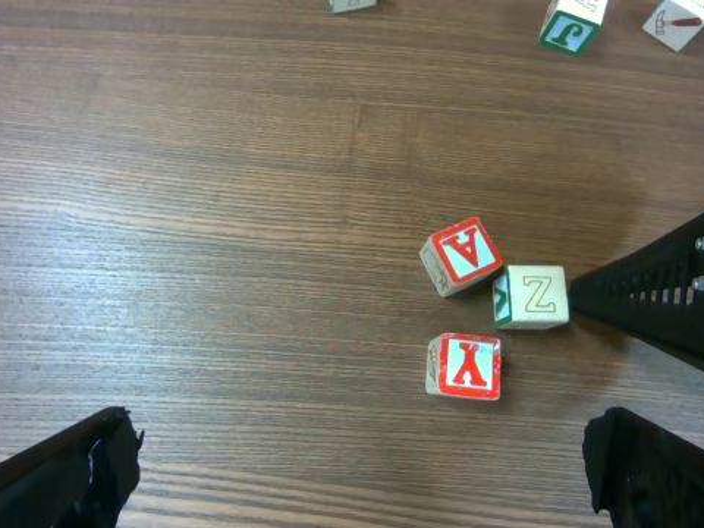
Input: In this image, how far are the gripper's fingertips from the cube at (x=462, y=376)?
Options: 0.053 meters | 0.086 meters | 0.140 meters
Output: 0.140 meters
